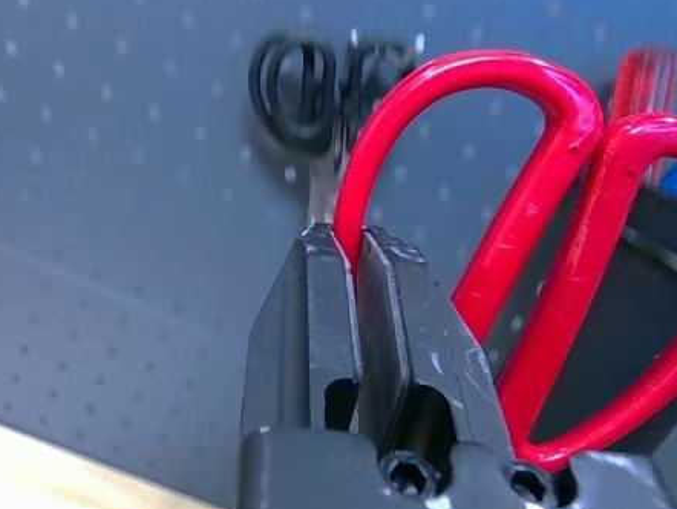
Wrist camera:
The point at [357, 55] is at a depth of 23.3 centimeters.
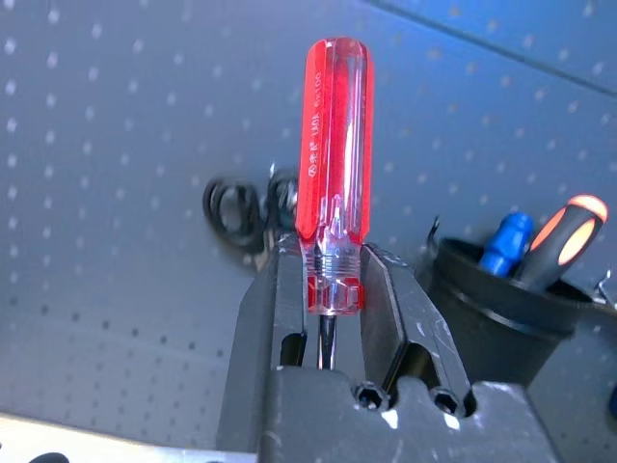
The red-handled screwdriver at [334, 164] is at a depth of 11.1 centimeters.
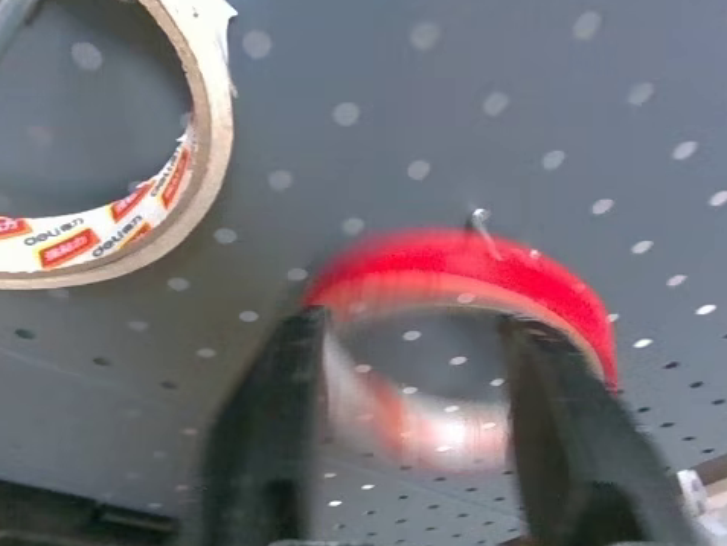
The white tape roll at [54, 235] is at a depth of 13.8 centimeters.
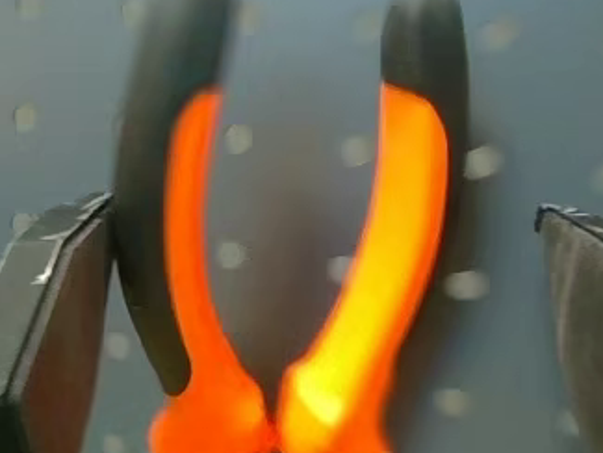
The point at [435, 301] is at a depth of 15.4 centimeters.
